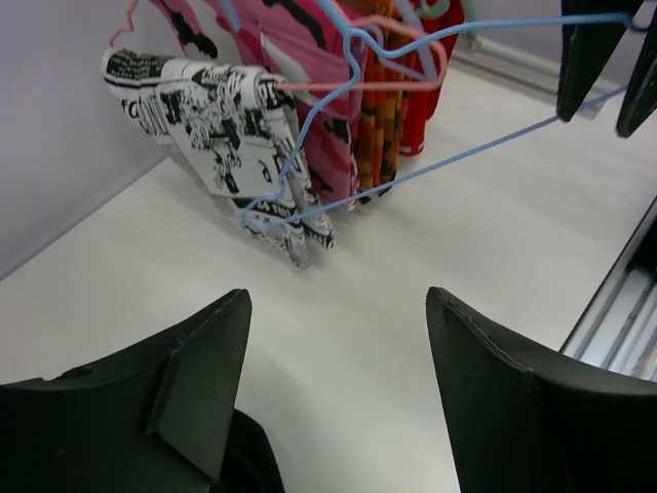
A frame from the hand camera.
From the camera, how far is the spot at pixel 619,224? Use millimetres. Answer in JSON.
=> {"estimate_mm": 583}
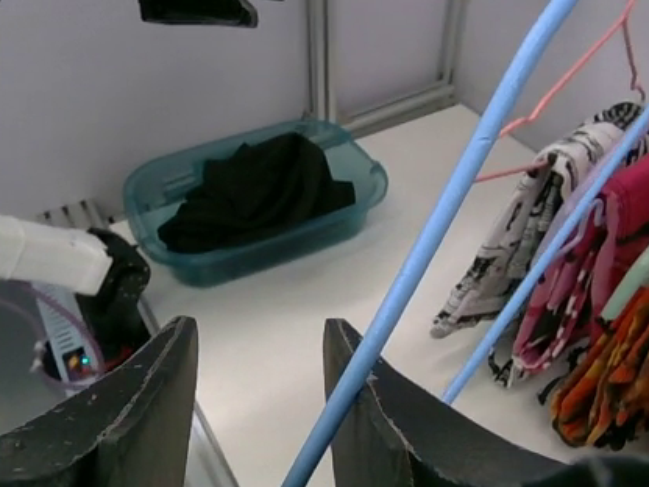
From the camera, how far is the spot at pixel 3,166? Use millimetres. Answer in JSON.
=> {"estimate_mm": 870}
